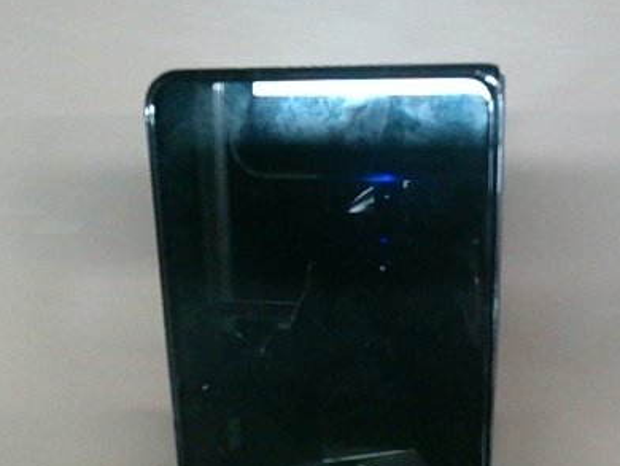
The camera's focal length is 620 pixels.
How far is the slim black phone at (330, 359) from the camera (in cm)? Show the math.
Actual span ≈ 7.1 cm
Opposite edges: (169, 359), (493, 359)
Span in pixels = 493 - 169 = 324 px
Distance from the camera = focal length × actual span / span in pixels = 620 × 7.1 / 324 = 13.6 cm
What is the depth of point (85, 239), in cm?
19.1
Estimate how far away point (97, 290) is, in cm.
19.5
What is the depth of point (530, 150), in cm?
18.5
